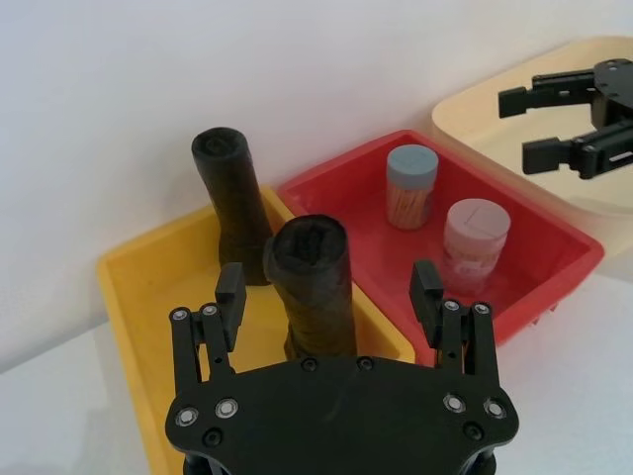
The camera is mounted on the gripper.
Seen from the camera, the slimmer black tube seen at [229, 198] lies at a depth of 0.32 m.
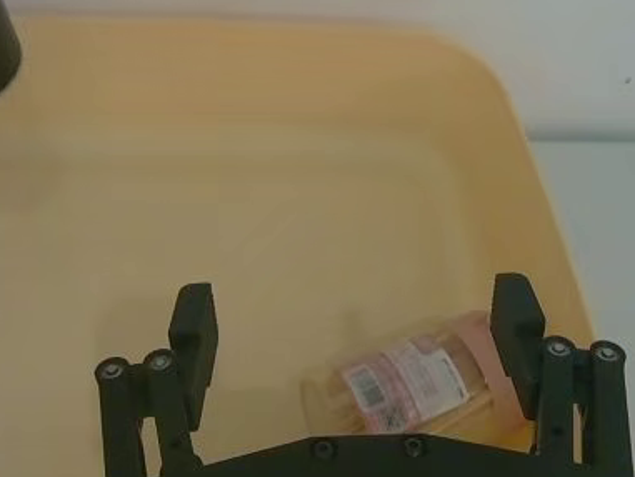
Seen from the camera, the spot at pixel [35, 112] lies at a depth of 0.37 m.
